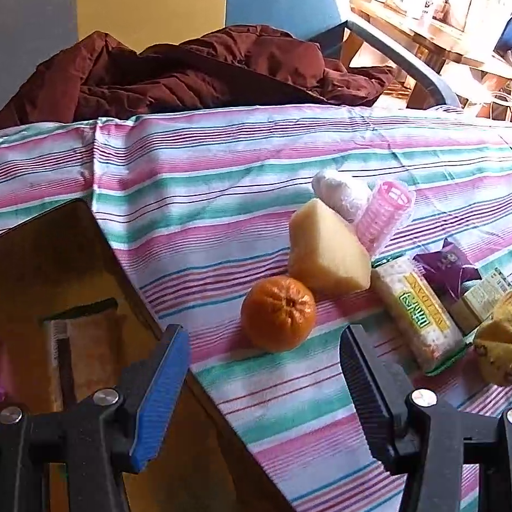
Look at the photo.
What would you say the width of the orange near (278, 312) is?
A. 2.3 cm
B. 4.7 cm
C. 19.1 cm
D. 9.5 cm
B

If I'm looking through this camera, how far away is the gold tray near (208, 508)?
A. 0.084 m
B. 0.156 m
B

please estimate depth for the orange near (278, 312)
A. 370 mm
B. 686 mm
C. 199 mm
C

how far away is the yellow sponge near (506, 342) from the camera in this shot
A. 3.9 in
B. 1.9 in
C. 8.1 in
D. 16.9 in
C

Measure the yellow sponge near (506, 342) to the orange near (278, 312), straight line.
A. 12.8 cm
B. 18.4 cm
B

